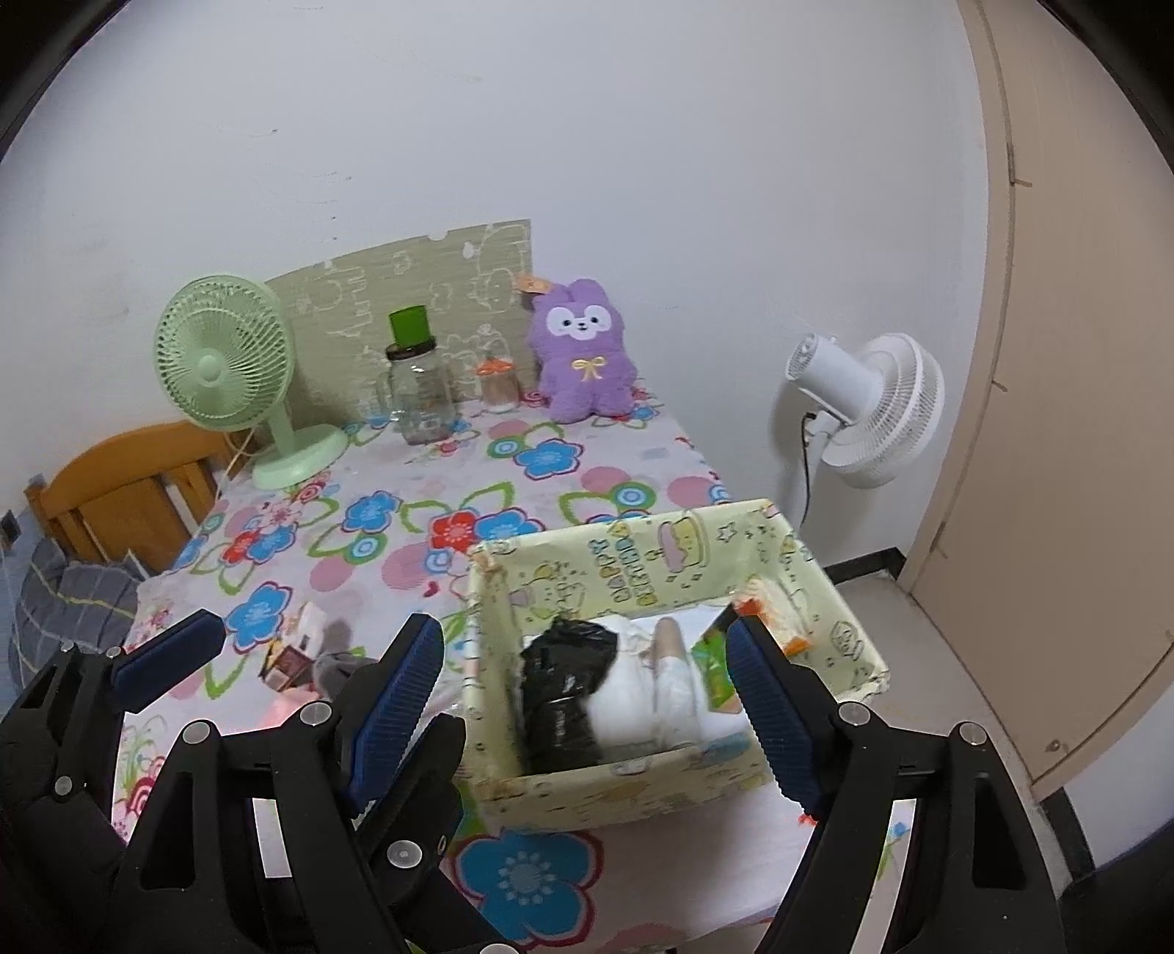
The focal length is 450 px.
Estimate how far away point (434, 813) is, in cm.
7.8
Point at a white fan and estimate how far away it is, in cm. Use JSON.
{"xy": [882, 395], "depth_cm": 60.4}
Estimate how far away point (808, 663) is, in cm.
22.9
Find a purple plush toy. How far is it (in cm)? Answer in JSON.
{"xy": [577, 329], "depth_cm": 59.7}
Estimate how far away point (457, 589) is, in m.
0.378
